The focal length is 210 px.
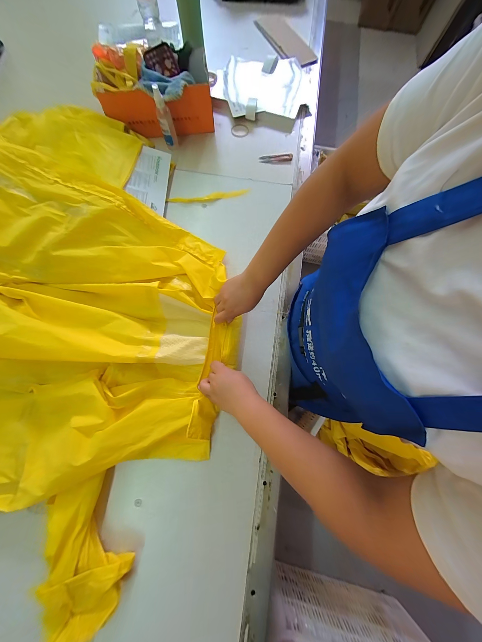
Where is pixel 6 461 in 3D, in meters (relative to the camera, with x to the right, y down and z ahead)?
(-0.486, 0.291, 0.429)

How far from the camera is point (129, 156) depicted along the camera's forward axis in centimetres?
57.1

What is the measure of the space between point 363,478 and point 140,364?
421mm

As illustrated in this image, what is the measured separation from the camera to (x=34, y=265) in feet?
1.530

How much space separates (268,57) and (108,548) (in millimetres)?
1520

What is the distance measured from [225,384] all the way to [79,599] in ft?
1.502

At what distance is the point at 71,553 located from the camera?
1.223 feet

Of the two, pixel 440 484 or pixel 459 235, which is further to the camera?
pixel 440 484

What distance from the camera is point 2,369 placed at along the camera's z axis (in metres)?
0.445

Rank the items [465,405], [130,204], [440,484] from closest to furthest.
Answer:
[465,405], [440,484], [130,204]

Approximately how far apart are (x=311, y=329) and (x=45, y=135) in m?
0.844

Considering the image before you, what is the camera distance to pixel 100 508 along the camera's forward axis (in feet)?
1.346

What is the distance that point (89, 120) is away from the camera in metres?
0.568

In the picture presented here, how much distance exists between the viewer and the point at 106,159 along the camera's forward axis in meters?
0.546

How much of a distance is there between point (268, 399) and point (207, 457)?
18.1 centimetres

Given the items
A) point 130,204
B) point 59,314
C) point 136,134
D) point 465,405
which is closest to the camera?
point 465,405

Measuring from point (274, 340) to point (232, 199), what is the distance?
1.429 feet

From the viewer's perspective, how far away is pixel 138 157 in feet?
1.897

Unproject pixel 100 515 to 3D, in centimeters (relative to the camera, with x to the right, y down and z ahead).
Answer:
(-27.7, 38.5, 40.9)

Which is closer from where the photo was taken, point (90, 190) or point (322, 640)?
point (90, 190)

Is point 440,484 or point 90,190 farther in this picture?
point 90,190

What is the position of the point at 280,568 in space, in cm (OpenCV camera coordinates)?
(19.9, 124.0, 103.4)

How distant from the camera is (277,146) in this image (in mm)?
670
